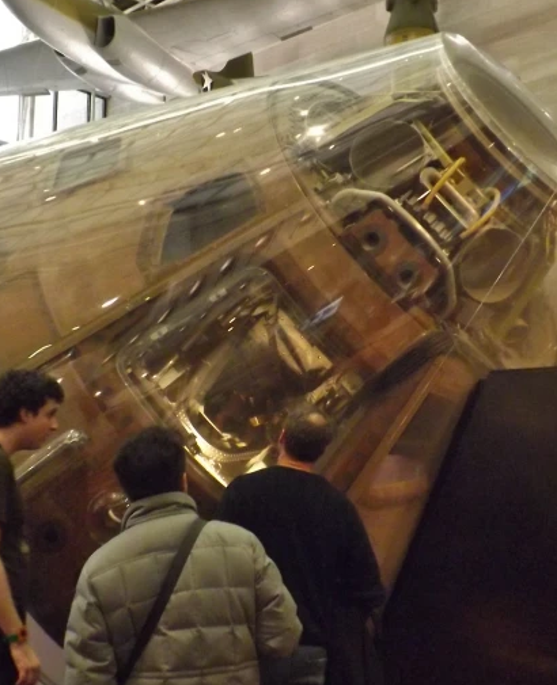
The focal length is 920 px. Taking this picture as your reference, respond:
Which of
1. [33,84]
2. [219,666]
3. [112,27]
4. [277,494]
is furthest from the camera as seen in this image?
[33,84]

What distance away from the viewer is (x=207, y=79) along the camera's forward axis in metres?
11.3

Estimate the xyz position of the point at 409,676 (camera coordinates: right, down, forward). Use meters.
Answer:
(0.30, 0.77, 2.10)

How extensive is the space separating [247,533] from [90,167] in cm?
106

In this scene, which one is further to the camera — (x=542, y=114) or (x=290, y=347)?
(x=542, y=114)

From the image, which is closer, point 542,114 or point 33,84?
point 542,114

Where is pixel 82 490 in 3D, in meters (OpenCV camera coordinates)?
(-0.41, 0.31, 1.87)

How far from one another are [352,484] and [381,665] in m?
0.39

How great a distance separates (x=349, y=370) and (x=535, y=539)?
1.83ft

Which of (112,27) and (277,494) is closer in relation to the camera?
(277,494)

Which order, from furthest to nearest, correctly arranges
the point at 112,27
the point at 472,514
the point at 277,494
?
1. the point at 112,27
2. the point at 472,514
3. the point at 277,494

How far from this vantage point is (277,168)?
6.29 ft

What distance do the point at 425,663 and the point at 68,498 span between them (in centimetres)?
90

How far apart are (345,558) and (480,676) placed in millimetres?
551

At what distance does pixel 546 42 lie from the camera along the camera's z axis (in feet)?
29.6

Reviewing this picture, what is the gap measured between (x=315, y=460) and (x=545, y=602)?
24.0 inches

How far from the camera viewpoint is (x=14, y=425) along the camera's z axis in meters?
1.70

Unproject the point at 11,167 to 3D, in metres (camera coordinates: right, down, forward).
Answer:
(-0.67, -0.44, 2.28)

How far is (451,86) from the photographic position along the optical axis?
197 centimetres

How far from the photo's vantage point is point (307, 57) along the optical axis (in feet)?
36.8

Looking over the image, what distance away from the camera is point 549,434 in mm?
2033

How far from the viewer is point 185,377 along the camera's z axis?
6.24 feet

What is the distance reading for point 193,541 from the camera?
1372mm
